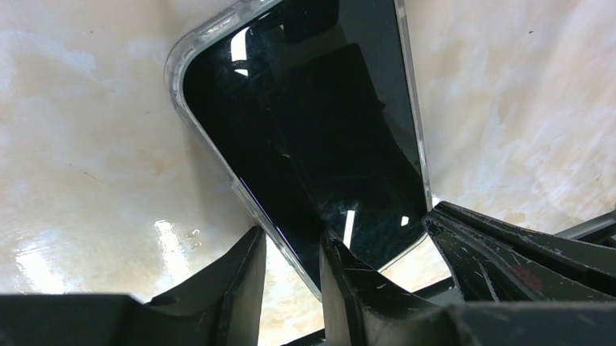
| distance, fingertips to the phone at [290, 73] (inches) | 2.8 |
